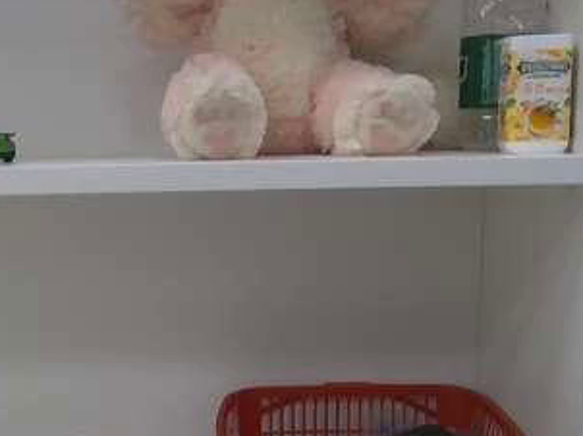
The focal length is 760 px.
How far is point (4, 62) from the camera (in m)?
0.70
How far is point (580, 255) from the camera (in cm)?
51.6
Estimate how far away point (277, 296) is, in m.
0.74
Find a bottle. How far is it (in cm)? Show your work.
Pixel: (504, 0)
Endpoints: (463, 21), (545, 30)
Span in the image = sqrt((545 - 463)^2 + (30 - 21)^2) = 82 px
Physical span: about 5.9 cm
Depth = focal length * physical span / span in the image = 760 * 5.9 / 82 = 54.7 cm
